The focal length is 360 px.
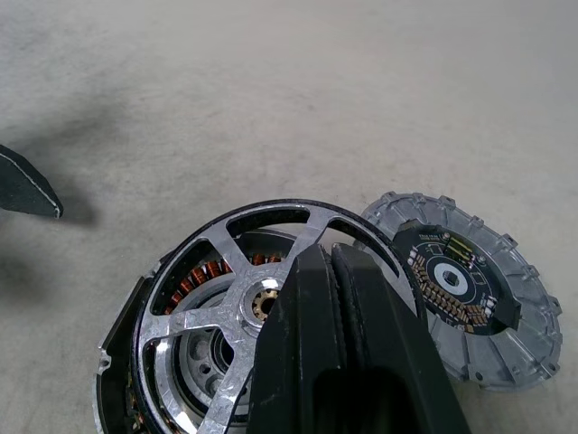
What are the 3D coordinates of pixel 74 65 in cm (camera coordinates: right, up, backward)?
(-14.2, 10.4, -24.5)

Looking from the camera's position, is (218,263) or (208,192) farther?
(208,192)

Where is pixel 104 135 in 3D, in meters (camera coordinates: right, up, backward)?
(-0.102, 0.047, -0.206)

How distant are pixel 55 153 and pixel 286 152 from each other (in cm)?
12.7

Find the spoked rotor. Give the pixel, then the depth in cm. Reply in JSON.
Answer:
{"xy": [263, 304], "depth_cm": 9.7}

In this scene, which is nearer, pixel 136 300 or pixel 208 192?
pixel 136 300

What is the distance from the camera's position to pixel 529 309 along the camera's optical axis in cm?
13.0

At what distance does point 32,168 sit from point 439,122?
21.4cm

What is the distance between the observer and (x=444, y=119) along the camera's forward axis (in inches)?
8.51

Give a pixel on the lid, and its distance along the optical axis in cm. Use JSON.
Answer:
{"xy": [461, 288], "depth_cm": 13.3}

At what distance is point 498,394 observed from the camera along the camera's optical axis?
0.399 feet

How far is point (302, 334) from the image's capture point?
0.062 m

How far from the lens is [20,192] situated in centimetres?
15.2

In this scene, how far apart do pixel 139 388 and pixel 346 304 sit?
0.199ft

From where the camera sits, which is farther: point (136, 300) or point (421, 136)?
point (421, 136)

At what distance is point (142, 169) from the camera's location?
0.190m

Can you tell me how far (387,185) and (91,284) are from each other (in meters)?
0.145

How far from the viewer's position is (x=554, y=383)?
12.4 cm

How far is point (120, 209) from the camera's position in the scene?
0.573 ft
